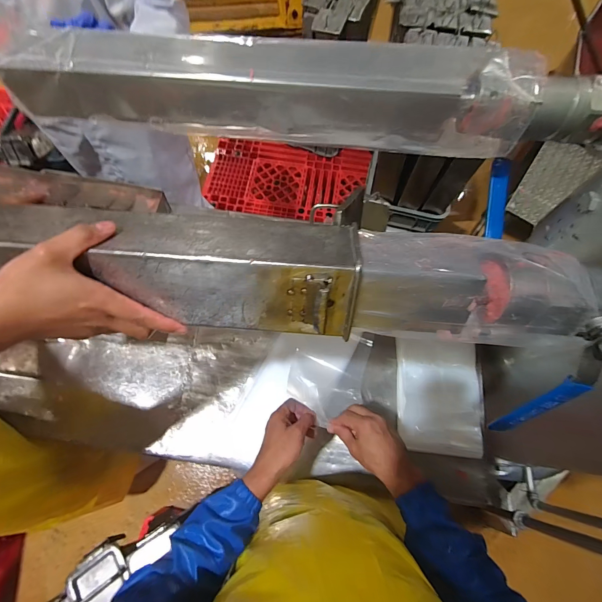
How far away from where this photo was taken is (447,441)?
0.725 m

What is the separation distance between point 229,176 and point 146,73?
1.346 m

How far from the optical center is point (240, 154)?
1745 millimetres

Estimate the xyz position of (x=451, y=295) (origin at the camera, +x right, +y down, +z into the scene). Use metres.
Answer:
(0.146, -0.005, 0.318)

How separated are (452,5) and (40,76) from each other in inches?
57.53

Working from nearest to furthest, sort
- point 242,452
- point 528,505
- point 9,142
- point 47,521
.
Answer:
point 242,452
point 47,521
point 528,505
point 9,142

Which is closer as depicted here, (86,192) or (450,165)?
(86,192)

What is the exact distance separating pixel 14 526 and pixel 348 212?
100.2cm

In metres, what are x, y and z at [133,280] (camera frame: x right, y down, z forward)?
(-0.172, -0.021, 0.332)

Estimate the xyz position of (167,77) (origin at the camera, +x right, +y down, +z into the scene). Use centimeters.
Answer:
(-16.9, -28.3, 41.6)

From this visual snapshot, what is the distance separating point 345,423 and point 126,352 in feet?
1.969

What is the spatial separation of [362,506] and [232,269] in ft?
1.508

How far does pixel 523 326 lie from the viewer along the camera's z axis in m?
0.343

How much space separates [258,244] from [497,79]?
0.366 meters

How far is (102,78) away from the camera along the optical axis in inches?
16.50

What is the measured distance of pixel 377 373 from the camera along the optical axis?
2.665ft

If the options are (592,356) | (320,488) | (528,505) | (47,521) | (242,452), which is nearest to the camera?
(592,356)

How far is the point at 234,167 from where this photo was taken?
172.2cm

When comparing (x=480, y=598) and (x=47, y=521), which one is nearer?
(x=480, y=598)

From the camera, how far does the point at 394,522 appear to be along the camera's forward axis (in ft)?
1.710

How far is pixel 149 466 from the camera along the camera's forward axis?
4.251ft

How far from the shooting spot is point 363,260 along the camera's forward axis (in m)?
0.319

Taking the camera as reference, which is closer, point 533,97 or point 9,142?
point 533,97
